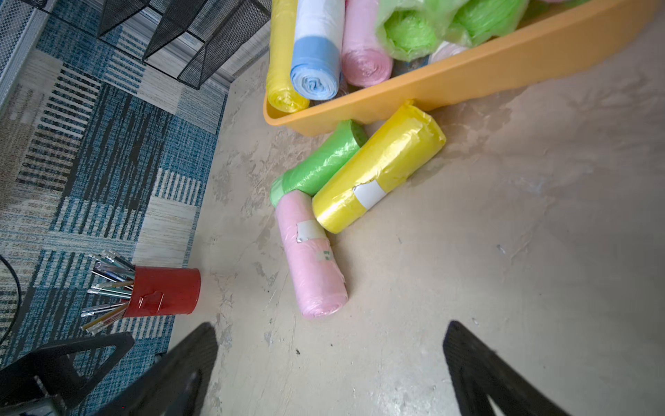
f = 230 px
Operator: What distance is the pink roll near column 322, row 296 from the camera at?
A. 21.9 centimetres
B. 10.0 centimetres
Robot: A
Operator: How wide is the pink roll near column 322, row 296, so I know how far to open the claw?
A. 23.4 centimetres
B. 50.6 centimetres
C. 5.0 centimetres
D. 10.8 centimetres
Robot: C
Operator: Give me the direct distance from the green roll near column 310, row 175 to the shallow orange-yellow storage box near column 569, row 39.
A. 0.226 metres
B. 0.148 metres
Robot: A
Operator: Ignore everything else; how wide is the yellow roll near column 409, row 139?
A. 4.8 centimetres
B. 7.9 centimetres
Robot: A
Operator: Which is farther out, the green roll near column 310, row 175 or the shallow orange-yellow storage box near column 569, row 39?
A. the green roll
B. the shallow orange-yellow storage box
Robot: A
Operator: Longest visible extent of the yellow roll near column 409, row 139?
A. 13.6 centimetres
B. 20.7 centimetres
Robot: A
